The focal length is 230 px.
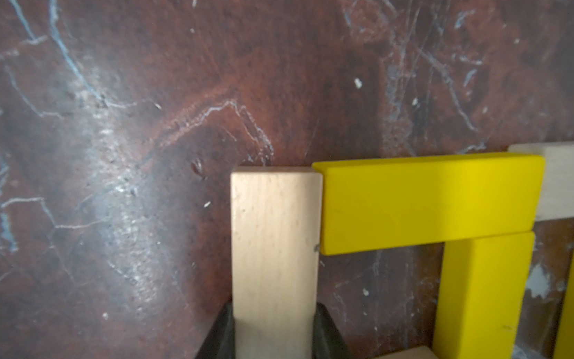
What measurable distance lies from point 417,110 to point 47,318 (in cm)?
16.0

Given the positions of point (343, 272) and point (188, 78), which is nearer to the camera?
point (188, 78)

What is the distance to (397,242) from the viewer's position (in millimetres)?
90

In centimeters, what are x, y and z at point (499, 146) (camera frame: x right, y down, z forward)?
(9.4, -1.4, 11.1)

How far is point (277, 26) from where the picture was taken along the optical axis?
0.080 metres

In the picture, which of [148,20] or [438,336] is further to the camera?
[438,336]

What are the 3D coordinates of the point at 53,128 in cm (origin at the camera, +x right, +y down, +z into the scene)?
(-7.5, -1.5, 7.0)

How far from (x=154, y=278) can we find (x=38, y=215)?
43 millimetres

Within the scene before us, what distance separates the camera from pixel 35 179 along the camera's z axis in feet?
0.234

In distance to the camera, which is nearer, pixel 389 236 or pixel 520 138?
pixel 389 236

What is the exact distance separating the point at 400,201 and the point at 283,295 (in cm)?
5.2

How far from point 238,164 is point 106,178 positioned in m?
0.045

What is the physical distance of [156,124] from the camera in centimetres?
7.7

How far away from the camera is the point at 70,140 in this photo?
0.235 feet

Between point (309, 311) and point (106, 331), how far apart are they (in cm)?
7.8

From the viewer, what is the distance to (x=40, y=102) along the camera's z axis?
0.223 ft

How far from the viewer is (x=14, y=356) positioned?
0.261 feet

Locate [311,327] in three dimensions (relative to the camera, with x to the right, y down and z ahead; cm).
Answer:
(0.9, 5.0, 8.5)

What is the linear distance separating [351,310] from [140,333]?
90 mm

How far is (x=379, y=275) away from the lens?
110 millimetres

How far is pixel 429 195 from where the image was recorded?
89 millimetres
